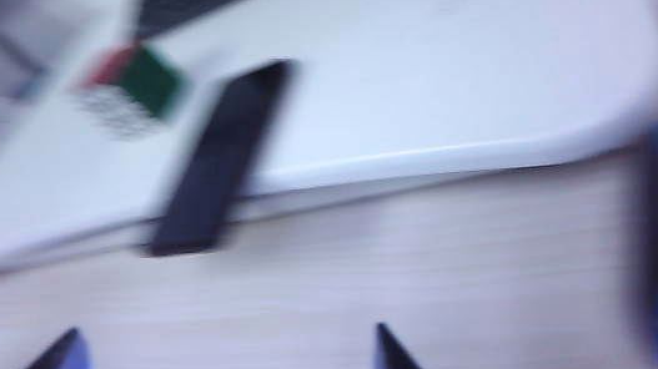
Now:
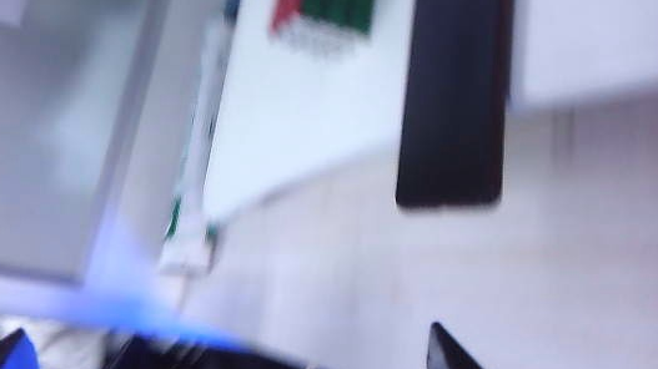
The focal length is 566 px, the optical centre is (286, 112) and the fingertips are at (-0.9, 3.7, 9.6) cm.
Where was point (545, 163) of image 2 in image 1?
[277, 248]
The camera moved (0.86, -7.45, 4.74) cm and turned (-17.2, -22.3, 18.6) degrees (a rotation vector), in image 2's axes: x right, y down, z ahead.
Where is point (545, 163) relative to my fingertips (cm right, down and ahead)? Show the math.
Match in image 1: (277, 248)
Lens distortion: small
With the camera's turn undone = (277, 248) rotated by (17.2, 22.3, -18.6) degrees = (522, 38)
Parallax in y = 38 - 163 = -125 px
Pixels from centre = 38 - 112 = -74 px
Depth = (focal length * move down - pixels from centre * move ahead) / parallax = (566 * (-7.45) - (-74) * 4.74) / (-125) = (-4216.7 - (-350.76)) / (-125) = -3865.94 / (-125) = 30.9 cm
Right of the camera ≈ 14.0 cm
Down from the camera ≈ 2.8 cm
Offset = (right, down, depth) - fingertips = (14.0, 2.8, 30.9) - (-0.9, 3.7, 9.6) = (14.9, -0.9, 21.3) cm
Would the fingertips close on that exact spot? no
